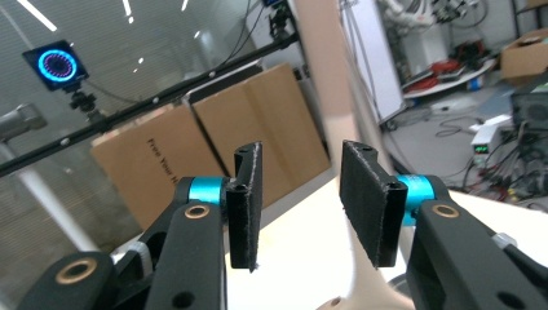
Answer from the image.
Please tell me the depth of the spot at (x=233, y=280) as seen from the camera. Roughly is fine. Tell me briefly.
The spot at (x=233, y=280) is at a depth of 0.5 m.
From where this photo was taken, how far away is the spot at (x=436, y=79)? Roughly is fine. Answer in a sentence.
In camera coordinates, the spot at (x=436, y=79) has a depth of 2.7 m.
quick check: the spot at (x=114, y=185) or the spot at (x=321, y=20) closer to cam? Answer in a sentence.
In the depth comparison of the spot at (x=114, y=185) and the spot at (x=321, y=20), the closer one is the spot at (x=321, y=20).
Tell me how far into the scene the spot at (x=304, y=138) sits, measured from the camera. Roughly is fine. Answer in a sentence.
The spot at (x=304, y=138) has a depth from the camera of 2.2 m.
